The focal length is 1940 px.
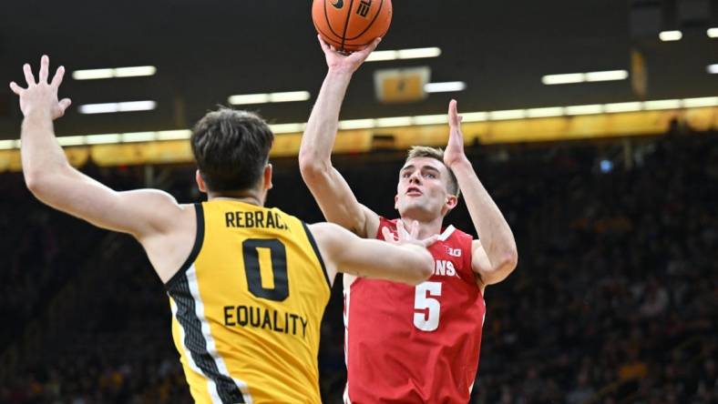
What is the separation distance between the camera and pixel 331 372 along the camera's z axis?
1356 inches

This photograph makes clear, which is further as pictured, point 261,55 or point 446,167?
point 261,55

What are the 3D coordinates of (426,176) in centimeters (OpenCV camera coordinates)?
(36, -14, 1036)

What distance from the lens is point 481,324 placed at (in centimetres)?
995

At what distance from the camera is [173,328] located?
6209mm

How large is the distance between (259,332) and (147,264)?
3661 centimetres

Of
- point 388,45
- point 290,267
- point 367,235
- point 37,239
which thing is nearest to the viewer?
point 290,267

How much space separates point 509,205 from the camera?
42.4 metres

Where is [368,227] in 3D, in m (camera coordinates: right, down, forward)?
(0.05, 0.13, 9.99)

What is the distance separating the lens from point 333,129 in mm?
7881

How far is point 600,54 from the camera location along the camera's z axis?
38.3m

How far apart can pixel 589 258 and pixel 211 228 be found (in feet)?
102

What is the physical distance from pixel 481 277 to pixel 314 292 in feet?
13.0

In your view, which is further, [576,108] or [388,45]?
[576,108]

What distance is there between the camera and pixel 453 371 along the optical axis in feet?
31.3

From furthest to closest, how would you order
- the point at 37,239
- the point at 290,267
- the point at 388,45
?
the point at 37,239
the point at 388,45
the point at 290,267

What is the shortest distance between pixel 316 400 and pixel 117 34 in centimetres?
2804

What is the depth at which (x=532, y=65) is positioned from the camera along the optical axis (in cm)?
3967

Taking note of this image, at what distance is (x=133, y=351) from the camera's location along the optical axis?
37.0 m

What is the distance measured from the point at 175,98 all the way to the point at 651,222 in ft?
36.8

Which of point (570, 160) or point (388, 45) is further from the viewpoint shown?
point (570, 160)

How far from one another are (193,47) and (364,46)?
2655cm

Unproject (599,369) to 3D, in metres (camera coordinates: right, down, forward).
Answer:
(3.75, 2.62, 30.33)
